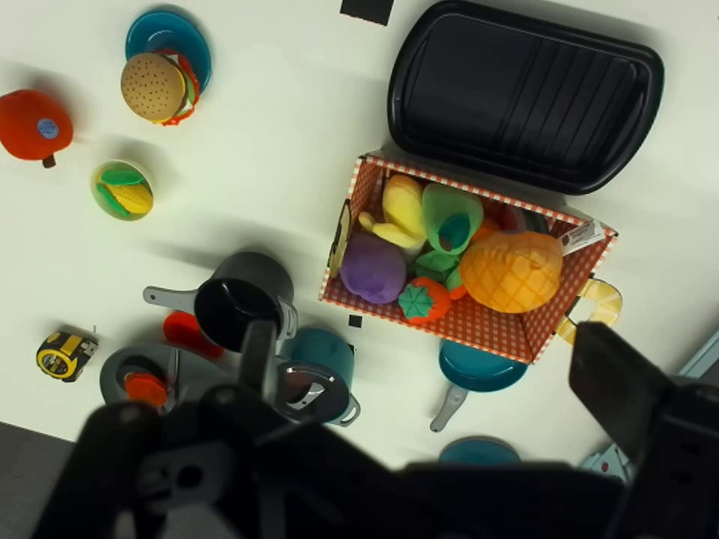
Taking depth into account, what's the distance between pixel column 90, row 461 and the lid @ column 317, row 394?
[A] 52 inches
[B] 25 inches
B
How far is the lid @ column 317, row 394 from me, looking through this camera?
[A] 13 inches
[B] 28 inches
B
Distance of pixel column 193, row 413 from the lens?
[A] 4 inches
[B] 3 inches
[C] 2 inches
A
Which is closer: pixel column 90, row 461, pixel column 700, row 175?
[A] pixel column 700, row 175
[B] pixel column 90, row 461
B
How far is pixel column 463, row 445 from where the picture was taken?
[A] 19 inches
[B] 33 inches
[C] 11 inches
B
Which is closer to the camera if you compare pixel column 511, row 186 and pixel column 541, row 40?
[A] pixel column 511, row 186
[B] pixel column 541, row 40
B
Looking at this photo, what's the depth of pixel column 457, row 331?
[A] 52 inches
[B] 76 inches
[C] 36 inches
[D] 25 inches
D
